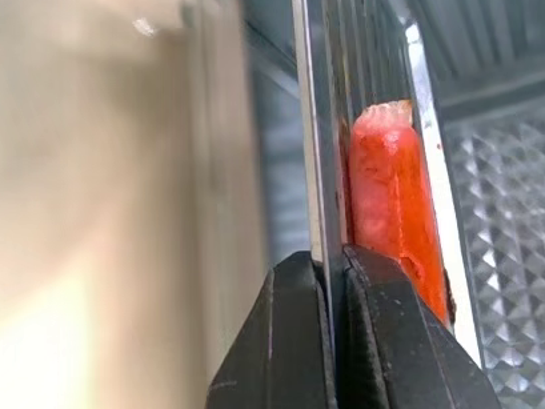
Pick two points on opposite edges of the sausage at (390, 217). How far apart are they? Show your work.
True size ≈ 1.8 cm
Edge pixels: (354, 224), (434, 210)
Size in pixels = √((434 − 354)² + (224 − 210)²) = 81 px
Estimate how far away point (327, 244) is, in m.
0.087
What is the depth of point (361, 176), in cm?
10.9
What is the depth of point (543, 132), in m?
0.282
